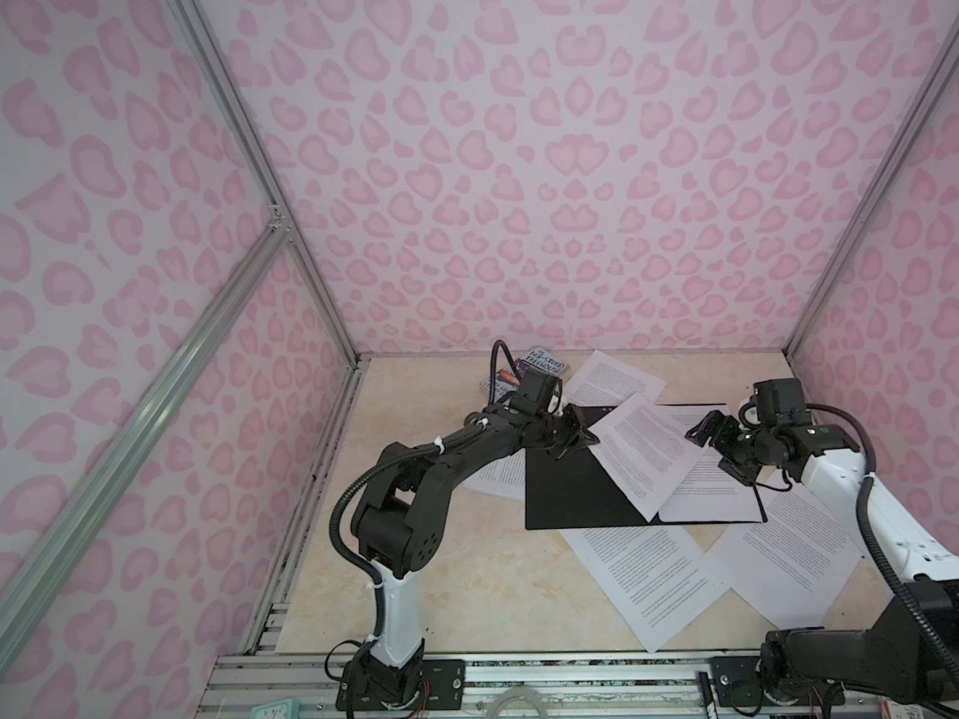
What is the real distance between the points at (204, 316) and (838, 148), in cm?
116.6
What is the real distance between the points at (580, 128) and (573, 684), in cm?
97.7
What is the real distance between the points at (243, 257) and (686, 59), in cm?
85.7
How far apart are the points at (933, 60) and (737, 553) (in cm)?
91.7
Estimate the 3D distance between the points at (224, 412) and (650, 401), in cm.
88.1
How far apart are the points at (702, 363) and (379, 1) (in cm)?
99.1
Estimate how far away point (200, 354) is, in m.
0.705
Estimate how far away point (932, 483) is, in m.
0.837
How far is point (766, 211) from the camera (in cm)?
97.2
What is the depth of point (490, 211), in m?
0.971
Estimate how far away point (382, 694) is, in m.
0.683
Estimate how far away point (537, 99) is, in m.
0.821
